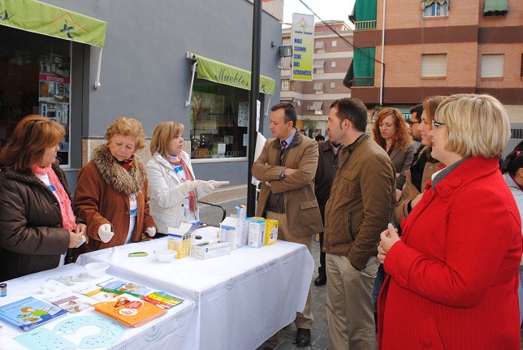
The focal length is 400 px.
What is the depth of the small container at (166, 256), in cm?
264.1
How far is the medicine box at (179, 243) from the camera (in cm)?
282.2
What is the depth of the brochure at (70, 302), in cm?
200.0
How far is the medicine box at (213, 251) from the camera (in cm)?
283.0
